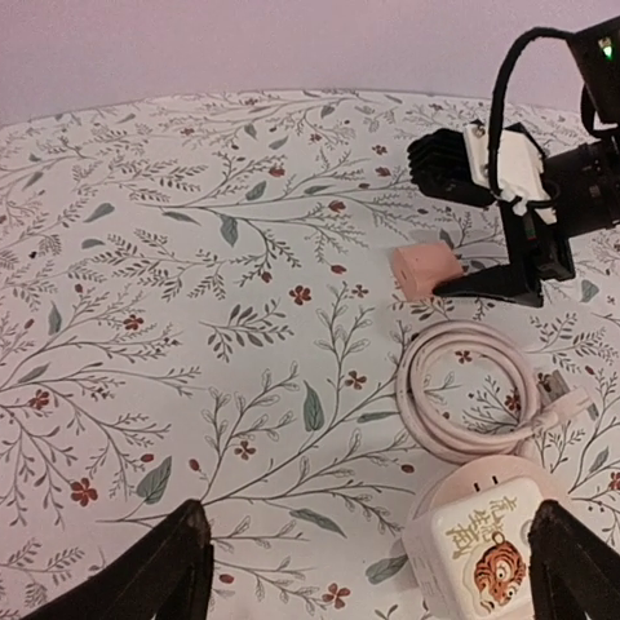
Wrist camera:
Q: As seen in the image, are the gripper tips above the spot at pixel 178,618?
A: yes
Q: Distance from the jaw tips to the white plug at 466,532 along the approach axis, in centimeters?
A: about 4.6 centimetres
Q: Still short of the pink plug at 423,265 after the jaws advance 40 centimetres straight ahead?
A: no
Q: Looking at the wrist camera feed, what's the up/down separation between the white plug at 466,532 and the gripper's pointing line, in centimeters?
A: 6.8 centimetres down
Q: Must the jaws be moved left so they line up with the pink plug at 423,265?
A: no
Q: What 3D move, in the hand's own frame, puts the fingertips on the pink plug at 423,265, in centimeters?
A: 4.0 centimetres right, 2.7 centimetres down, 25.5 centimetres forward
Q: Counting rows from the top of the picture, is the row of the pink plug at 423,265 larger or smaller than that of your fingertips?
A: smaller
